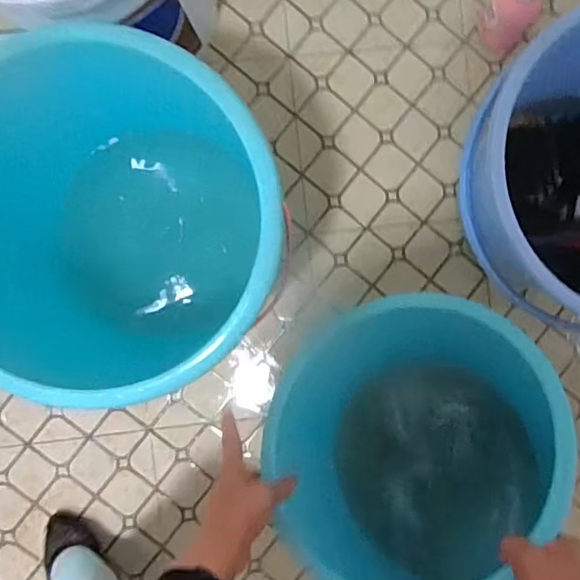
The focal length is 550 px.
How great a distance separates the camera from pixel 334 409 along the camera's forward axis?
28.79 inches

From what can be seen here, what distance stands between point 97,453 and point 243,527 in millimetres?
576

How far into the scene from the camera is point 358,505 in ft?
2.38

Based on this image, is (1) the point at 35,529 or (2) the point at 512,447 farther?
(1) the point at 35,529

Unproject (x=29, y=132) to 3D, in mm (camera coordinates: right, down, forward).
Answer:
(-309, -191, 713)

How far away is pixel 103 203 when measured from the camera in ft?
2.62

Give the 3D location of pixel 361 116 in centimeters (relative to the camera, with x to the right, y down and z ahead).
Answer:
(12.8, -29.7, 92.2)

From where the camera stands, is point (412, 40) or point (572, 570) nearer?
point (572, 570)

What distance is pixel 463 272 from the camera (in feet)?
2.95

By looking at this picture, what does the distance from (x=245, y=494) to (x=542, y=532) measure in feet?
0.91

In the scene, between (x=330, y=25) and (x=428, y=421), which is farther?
(x=330, y=25)

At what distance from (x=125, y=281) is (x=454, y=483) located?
1.765 feet

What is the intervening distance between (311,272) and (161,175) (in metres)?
0.29

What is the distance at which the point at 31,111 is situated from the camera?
0.71m

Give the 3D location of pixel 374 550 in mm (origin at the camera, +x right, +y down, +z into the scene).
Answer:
(115, 343, 711)

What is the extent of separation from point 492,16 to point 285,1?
1.152 feet

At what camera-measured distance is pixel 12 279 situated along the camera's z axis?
71.5 cm

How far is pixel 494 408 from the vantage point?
71.5 cm

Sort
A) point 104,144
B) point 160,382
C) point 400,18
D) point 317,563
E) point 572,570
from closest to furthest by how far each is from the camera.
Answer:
point 572,570, point 160,382, point 317,563, point 104,144, point 400,18

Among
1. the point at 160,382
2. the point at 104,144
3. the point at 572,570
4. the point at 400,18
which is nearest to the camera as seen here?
the point at 572,570

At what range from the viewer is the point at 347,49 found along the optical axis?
0.92 metres

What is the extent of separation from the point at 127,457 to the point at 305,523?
0.40m

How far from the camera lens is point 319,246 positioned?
935mm
